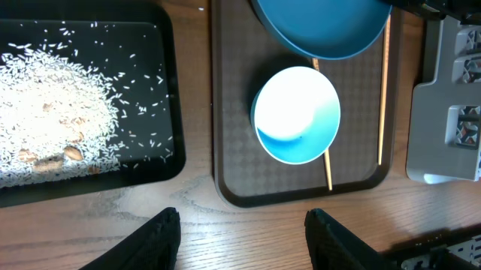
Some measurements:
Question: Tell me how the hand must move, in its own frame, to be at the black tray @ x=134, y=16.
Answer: About 11.8 centimetres left, 7.3 centimetres up and 22.3 centimetres forward.

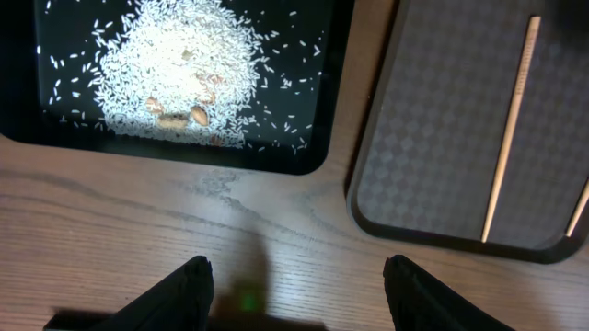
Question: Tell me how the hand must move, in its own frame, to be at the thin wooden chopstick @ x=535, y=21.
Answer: About 23.6 centimetres right, 7.2 centimetres up and 25.6 centimetres forward.

